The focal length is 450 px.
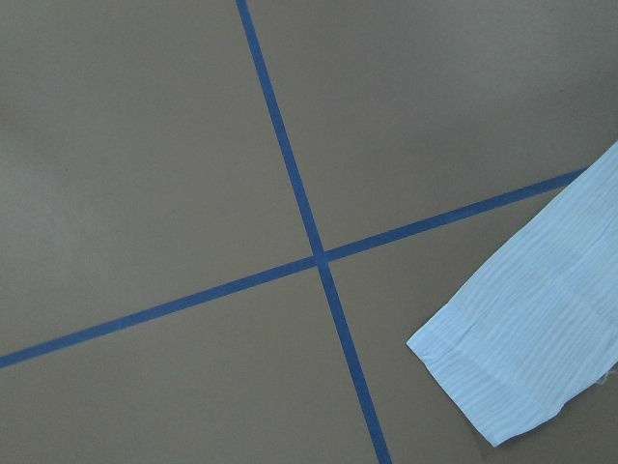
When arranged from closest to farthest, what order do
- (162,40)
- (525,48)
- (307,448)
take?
(307,448), (525,48), (162,40)

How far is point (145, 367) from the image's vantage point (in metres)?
0.388

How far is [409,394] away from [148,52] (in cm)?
41.2

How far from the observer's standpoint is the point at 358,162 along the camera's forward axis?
1.359 ft

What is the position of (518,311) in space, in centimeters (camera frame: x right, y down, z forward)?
(17.2, 6.3, 37.0)

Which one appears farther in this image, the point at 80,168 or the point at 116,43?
the point at 116,43

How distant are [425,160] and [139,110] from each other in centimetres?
28.2

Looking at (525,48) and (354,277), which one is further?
(525,48)

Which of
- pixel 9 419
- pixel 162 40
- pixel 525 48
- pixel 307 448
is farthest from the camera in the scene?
pixel 162 40

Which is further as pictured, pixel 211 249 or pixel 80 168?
pixel 80 168

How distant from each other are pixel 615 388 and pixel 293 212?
0.981 feet

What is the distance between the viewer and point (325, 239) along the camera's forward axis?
1.313 feet

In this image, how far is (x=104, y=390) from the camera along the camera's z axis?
0.386 metres

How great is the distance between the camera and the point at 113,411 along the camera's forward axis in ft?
1.252

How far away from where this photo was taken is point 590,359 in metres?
0.356

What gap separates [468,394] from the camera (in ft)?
1.179

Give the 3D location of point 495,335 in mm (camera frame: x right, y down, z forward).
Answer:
(152, 83, 367)

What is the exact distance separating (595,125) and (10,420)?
57.9 cm

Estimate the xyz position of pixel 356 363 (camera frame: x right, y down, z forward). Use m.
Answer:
(0.039, 0.108, 0.374)

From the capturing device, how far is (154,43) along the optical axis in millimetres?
461

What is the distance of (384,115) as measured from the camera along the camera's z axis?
1.387 feet

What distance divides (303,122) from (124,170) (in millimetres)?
179

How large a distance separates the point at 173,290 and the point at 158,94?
0.648ft
